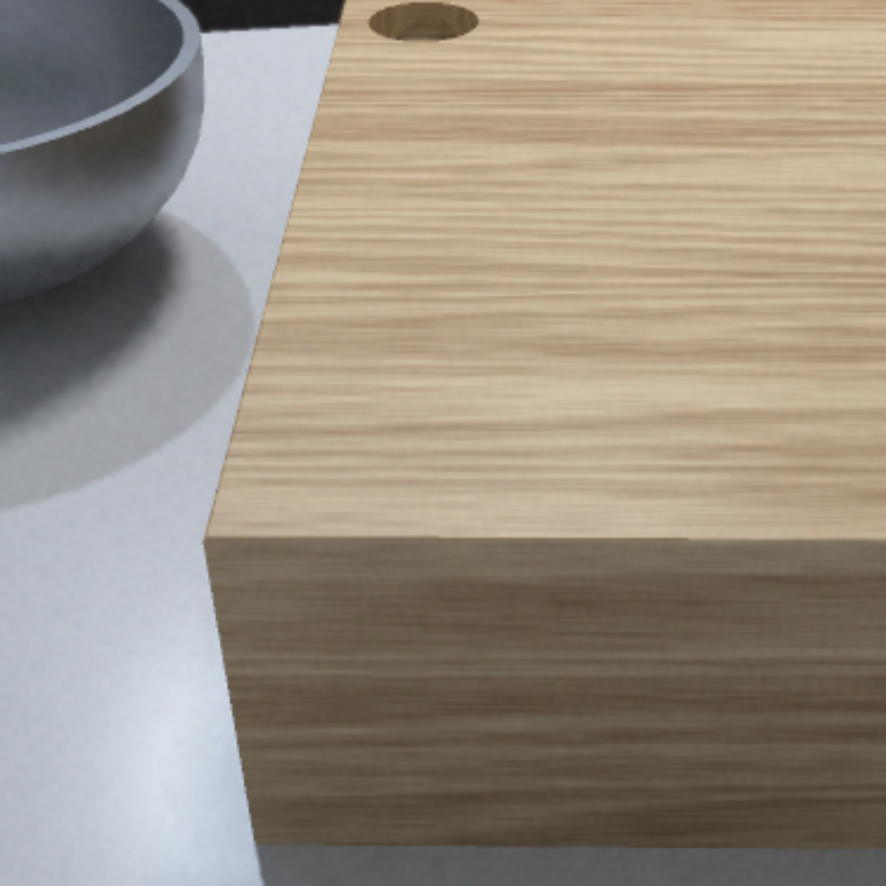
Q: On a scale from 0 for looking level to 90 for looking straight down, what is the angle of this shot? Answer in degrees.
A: 38°
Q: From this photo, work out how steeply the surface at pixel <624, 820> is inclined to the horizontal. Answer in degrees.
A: 90°
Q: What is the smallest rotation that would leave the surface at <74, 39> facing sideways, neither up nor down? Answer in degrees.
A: 12°
